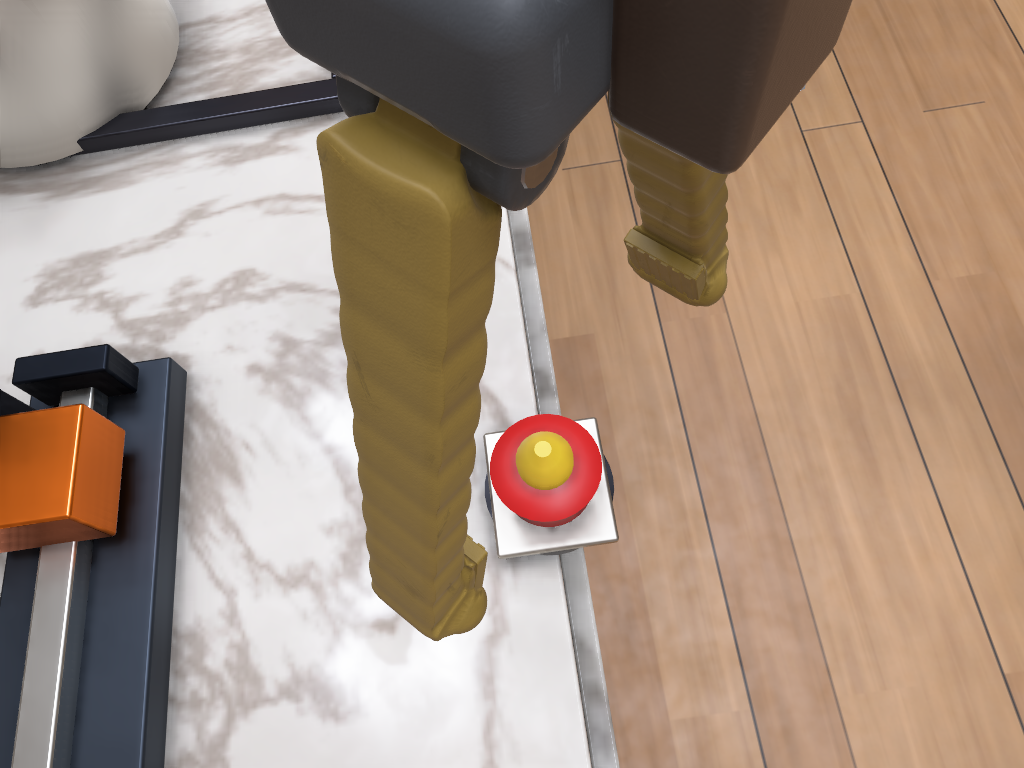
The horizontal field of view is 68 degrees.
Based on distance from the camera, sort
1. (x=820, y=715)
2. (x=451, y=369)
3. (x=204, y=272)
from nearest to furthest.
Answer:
(x=451, y=369) → (x=204, y=272) → (x=820, y=715)

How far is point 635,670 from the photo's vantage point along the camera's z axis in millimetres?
1223

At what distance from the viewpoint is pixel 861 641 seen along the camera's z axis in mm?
1211

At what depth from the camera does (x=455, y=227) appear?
0.117 m

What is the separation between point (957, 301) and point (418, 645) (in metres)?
1.403

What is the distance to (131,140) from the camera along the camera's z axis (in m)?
0.545

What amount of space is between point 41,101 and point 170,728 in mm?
405

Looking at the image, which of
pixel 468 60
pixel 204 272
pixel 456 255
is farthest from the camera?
pixel 204 272

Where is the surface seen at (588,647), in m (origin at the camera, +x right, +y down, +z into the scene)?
(0.043, 0.150, 0.432)

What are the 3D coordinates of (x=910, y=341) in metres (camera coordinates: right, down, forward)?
(0.741, -0.079, 1.411)

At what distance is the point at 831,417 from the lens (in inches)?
53.76

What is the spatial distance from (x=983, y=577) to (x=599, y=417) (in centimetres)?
67.7

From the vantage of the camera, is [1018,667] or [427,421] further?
[1018,667]

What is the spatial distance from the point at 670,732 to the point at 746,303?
78.5 centimetres

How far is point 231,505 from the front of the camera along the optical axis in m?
0.432

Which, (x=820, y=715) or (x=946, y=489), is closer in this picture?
(x=820, y=715)

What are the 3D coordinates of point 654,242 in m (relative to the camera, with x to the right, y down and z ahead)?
(0.054, -0.054, 0.288)

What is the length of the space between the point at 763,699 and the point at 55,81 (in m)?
1.199

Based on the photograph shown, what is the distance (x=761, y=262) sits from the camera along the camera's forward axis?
4.947 feet

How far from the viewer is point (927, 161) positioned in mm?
1570

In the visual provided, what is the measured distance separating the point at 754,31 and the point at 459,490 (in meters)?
0.135

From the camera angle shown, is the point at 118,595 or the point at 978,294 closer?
the point at 118,595

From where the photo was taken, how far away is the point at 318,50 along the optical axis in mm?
111
